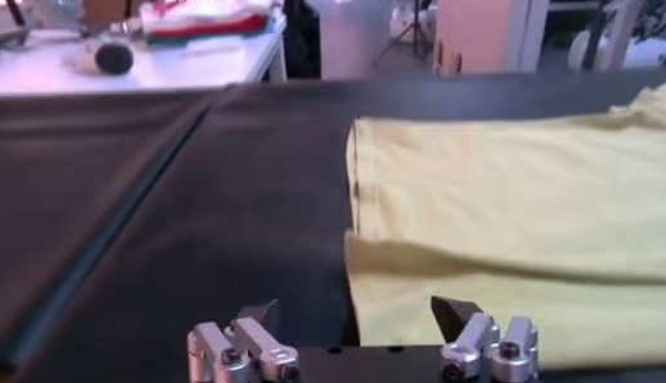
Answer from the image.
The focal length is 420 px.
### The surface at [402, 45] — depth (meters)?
approx. 3.732 meters

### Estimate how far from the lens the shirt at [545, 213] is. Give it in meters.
approx. 0.363 meters

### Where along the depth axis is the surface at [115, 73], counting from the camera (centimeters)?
approx. 77.9 centimeters

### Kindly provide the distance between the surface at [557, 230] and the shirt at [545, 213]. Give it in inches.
approx. 0.9 inches

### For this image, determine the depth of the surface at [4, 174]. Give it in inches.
approx. 19.0 inches

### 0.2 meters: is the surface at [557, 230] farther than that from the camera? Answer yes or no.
yes

